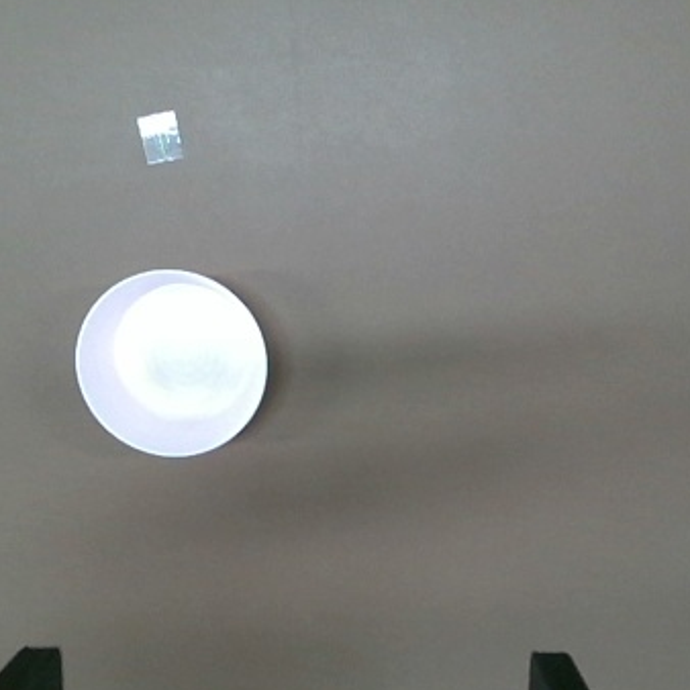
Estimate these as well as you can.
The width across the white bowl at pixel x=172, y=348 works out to 121 millimeters.
